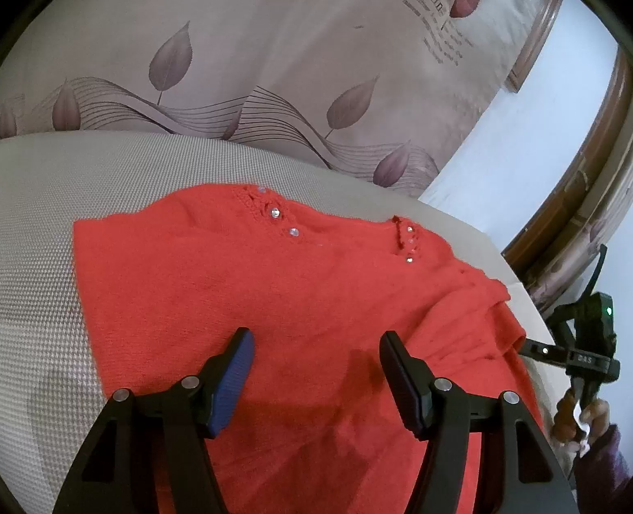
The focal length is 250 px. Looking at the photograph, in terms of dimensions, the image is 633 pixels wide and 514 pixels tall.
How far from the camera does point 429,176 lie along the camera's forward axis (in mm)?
420

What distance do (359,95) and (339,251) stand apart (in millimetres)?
216

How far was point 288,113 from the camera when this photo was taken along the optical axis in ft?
0.89

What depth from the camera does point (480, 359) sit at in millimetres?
188

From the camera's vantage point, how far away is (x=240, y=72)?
224 mm

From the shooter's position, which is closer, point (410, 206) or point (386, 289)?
point (386, 289)

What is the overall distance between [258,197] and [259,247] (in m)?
0.05

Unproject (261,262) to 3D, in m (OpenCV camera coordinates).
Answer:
(-0.035, 0.004, 0.156)

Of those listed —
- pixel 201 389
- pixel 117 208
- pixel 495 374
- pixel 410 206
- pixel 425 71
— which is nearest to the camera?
pixel 201 389

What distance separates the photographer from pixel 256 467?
0.252ft

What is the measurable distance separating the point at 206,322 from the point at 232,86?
27.0cm

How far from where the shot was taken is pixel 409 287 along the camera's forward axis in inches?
7.87

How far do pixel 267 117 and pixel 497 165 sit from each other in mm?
487

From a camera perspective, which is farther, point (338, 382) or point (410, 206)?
point (410, 206)

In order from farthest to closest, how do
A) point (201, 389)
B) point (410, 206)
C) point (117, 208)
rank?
point (410, 206)
point (117, 208)
point (201, 389)

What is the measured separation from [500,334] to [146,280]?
1.099 ft

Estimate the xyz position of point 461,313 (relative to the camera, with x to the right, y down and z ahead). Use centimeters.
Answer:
(13.6, 5.1, 20.1)

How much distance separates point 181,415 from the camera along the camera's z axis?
5.6cm

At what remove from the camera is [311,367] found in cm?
12.0

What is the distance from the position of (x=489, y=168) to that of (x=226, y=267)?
1.826 ft

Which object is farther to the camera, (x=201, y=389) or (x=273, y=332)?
(x=273, y=332)

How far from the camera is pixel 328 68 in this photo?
224mm

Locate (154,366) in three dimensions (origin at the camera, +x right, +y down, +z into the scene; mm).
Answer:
(-72, 48, 86)
